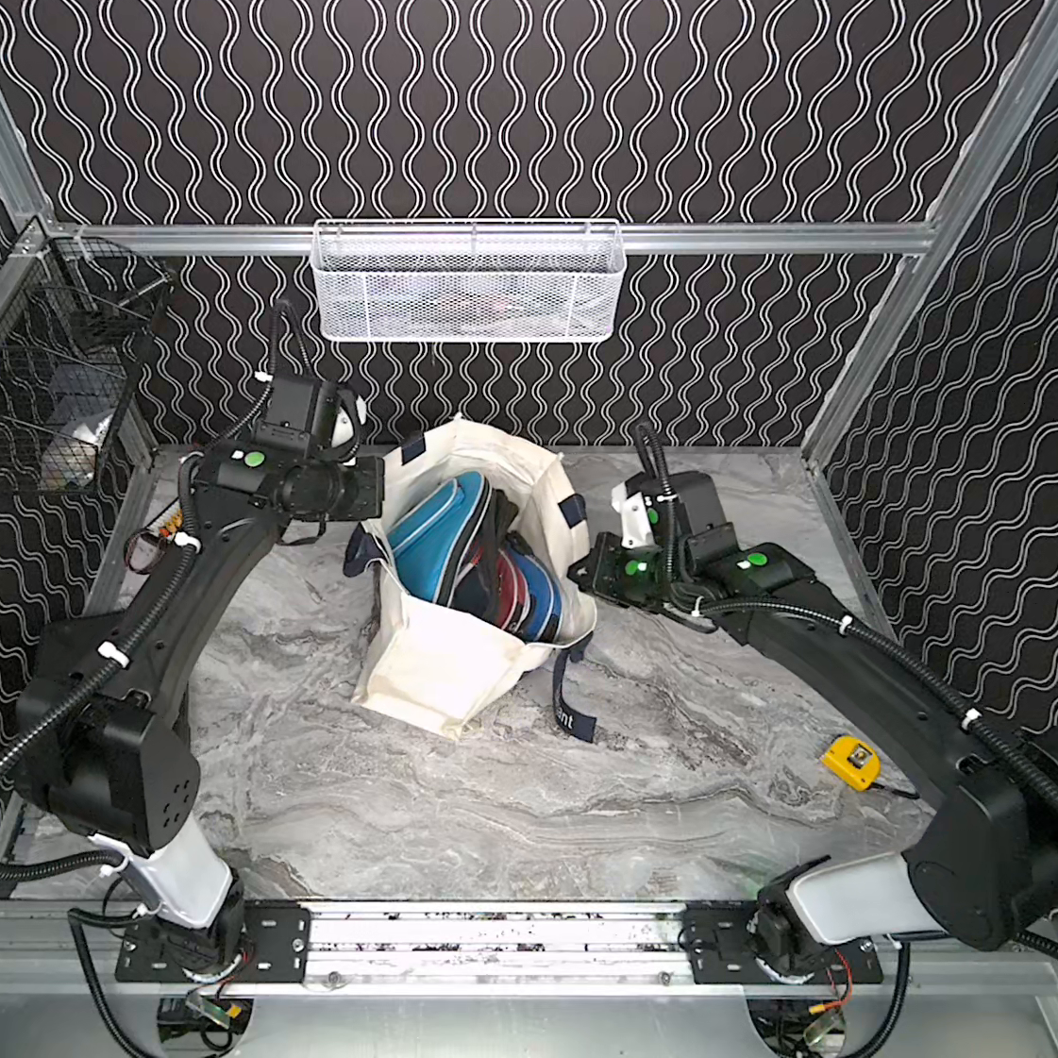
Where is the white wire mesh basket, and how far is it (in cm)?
(469, 278), 129.6 cm
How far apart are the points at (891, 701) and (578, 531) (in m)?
0.411
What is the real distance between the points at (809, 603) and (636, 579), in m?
0.180
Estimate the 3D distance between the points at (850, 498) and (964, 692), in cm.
37.8
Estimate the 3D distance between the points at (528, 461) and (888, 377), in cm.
62.0
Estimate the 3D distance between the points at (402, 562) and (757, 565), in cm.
44.0
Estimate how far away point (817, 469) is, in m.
1.273
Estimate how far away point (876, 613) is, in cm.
108.5
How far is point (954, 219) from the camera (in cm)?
91.3
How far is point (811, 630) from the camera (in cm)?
53.2
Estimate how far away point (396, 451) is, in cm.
84.3
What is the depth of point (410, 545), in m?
0.898
